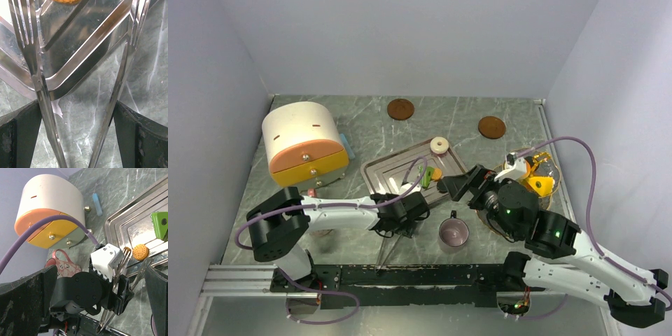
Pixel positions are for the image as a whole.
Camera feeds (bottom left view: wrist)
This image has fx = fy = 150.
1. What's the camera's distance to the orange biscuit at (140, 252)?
Around 43.6 cm.
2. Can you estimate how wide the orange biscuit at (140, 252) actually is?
My estimate is 4.8 cm.
